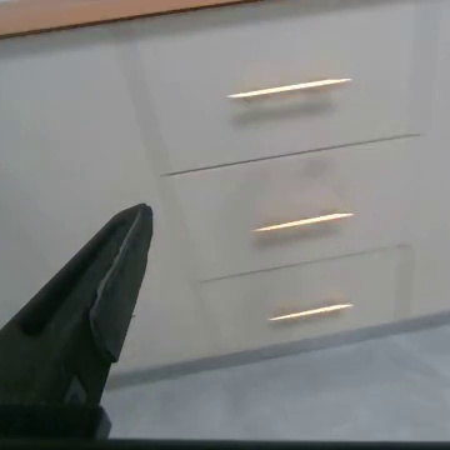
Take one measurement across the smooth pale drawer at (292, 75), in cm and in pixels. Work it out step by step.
Actual size ≈ 41.6 cm
Edge pixels: (148, 97), (430, 55)
Size in the image = √((430 - 148)² + (97 - 55)²) = 285 px
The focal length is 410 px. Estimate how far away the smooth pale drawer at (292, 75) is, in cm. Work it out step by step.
Distance from the camera = focal length × actual size / size in the image = 410 × 41.6 / 285 = 59.8 cm
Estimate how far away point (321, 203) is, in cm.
72.0
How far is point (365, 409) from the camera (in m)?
0.875
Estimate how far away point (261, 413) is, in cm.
88.6
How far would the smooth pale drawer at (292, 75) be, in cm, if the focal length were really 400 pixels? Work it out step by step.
Distance from the camera = focal length × actual size / size in the image = 400 × 41.6 / 285 = 58.4 cm
